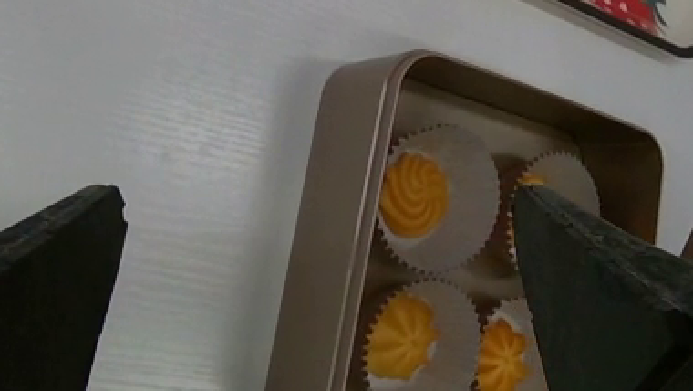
The left/right displacement of the tin located at <312, 302> relative to the tool tip is 7 mm to the left.
In the pointing direction, the distance still to close between the jaws and the tin located at <312, 302> is 49 mm.
